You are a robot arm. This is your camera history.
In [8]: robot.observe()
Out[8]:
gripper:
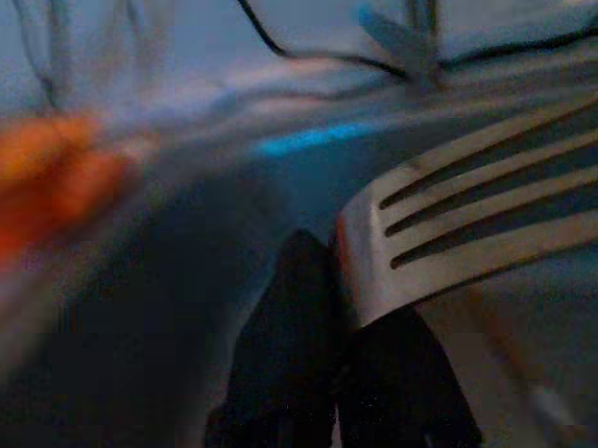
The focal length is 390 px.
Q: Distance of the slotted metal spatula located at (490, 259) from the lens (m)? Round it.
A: Roughly 0.06 m.
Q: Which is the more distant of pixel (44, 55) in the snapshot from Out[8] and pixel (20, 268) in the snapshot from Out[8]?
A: Pixel (44, 55) in the snapshot from Out[8].
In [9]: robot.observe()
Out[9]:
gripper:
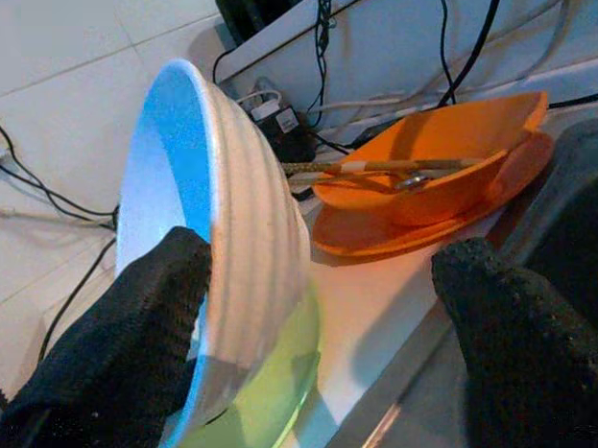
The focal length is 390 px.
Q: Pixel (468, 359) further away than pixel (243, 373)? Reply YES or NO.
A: NO.
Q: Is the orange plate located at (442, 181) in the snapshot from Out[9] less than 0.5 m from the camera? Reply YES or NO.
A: YES.
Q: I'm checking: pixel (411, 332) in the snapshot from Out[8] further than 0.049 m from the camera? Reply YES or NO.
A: YES.
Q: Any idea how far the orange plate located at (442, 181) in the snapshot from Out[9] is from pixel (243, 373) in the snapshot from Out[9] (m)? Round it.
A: Roughly 0.19 m.
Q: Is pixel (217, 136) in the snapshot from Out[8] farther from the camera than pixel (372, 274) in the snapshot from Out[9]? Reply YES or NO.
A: YES.
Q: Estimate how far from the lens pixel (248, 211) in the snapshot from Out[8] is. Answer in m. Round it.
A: Roughly 0.35 m.
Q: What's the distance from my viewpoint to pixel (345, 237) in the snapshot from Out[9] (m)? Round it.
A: Roughly 0.35 m.
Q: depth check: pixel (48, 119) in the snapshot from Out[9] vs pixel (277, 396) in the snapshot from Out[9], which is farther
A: Pixel (48, 119) in the snapshot from Out[9].
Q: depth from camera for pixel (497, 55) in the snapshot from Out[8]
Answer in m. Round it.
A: Roughly 0.35 m.
